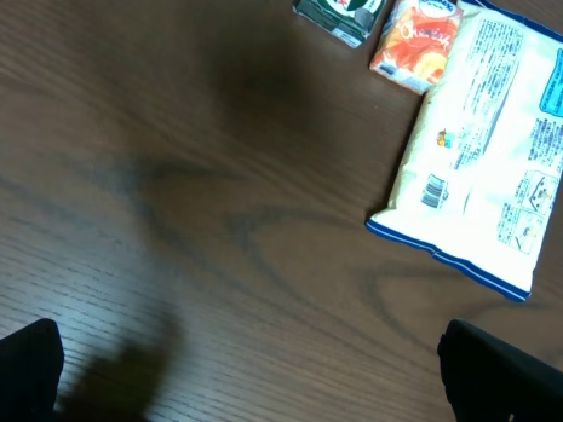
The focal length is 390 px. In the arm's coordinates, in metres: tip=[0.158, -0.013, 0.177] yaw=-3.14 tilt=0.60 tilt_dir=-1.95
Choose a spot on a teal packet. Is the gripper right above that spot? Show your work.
Teal packet: at (343, 9)
Spot straight below the gripper: (178, 277)
Gap right in the image: about 0.112 m
Gap up in the image: about 0.198 m
Image right, in the arm's axes = (cos(yaw), sin(yaw)) = (cos(-3.14), sin(-3.14)) = (-1.000, -0.002)
Image up, in the arm's axes = (-sin(yaw), cos(yaw)) = (0.002, -1.000)
Move = gap right * image right + gap up * image up = 0.112 * (-1.000, -0.002) + 0.198 * (0.002, -1.000) = (-0.112, -0.198) m
Goal = tip + move = (0.158, -0.013) + (-0.112, -0.198) = (0.046, -0.211) m
Length of the move = sqrt((-0.112)^2 + (-0.198)^2) = 0.227 m
Lined up (within 0.02 m)? 0.227 >= 0.02, so no
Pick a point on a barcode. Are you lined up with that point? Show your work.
Barcode: at (434, 191)
Spot straight below the gripper: (178, 277)
Gap right in the image: about 0.186 m
Gap up in the image: about 0.065 m
Image right, in the arm's axes = (cos(yaw), sin(yaw)) = (cos(-3.14), sin(-3.14)) = (-1.000, -0.002)
Image up, in the arm's axes = (-sin(yaw), cos(yaw)) = (0.002, -1.000)
Move = gap right * image right + gap up * image up = 0.186 * (-1.000, -0.002) + 0.065 * (0.002, -1.000) = (-0.186, -0.065) m
Goal = tip + move = (0.158, -0.013) + (-0.186, -0.065) = (-0.028, -0.078) m
Length of the move = sqrt((-0.186)^2 + (-0.065)^2) = 0.197 m
Lined up (within 0.02 m)? 0.197 >= 0.02, so no
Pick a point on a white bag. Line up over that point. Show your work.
White bag: at (466, 212)
Spot straight below the gripper: (178, 277)
Gap right in the image: about 0.209 m
Gap up in the image: about 0.049 m
Image right, in the arm's axes = (cos(yaw), sin(yaw)) = (cos(-3.14), sin(-3.14)) = (-1.000, -0.002)
Image up, in the arm's axes = (-sin(yaw), cos(yaw)) = (0.002, -1.000)
Move = gap right * image right + gap up * image up = 0.209 * (-1.000, -0.002) + 0.049 * (0.002, -1.000) = (-0.209, -0.049) m
Goal = tip + move = (0.158, -0.013) + (-0.209, -0.049) = (-0.051, -0.062) m
Length of the move = sqrt((-0.209)^2 + (-0.049)^2) = 0.215 m
Already lined up (within 0.02 m)? 0.215 >= 0.02, so no
